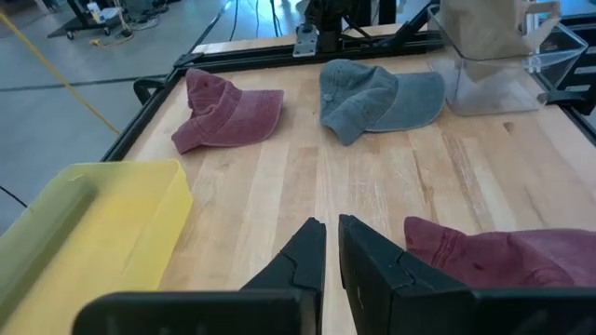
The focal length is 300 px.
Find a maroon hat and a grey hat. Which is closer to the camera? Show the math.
Maroon hat: pixel (535, 259), depth ≈ 24.8 cm
Grey hat: pixel (375, 101), depth ≈ 47.0 cm
Depths: 24.8 < 47.0
Closer: maroon hat
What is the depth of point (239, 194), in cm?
43.0
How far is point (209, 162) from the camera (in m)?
0.487
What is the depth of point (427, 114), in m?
0.477
